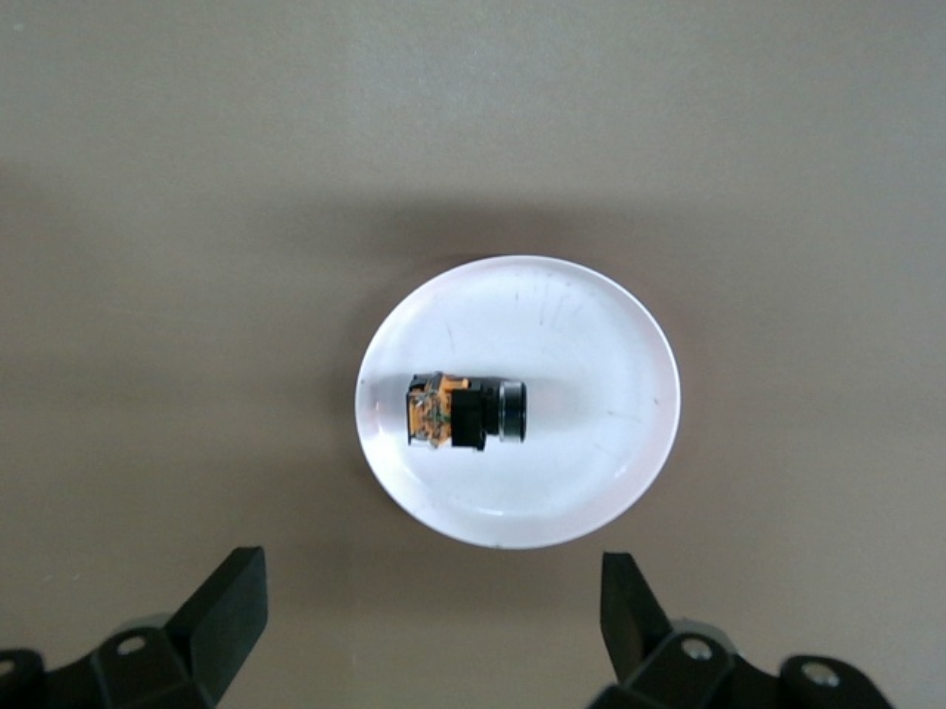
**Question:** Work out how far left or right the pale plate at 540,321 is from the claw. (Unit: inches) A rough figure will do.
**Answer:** Laterally, the pale plate at 540,321 lies away from the gripper tips by 2 in to the right.

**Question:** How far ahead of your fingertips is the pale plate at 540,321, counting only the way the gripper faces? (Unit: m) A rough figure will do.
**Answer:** Along the gripper's pointing direction, the pale plate at 540,321 lies ahead of the fingertips by 0.17 m.

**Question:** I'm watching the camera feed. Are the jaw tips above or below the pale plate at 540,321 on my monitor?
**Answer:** In the photo, the jaw tips are below the pale plate at 540,321.

